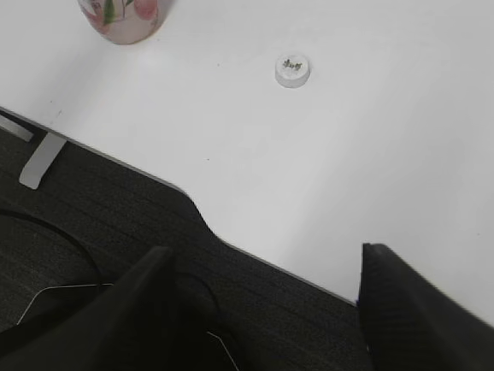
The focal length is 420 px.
1. How far am I from the white cap, measured at the fingertips?
(1) 273 mm
(2) 150 mm
(3) 496 mm
1
2. hmm, the bottle... left of my hand or right?
(1) left
(2) right
1
3. My hand camera: how far up or down to the bottle from my aim?
(1) up by 54 mm
(2) down by 54 mm
1
4. Is the bottle beyond where the jaws end up after a 130 mm advance along their pointing direction?
(1) Yes
(2) No
1
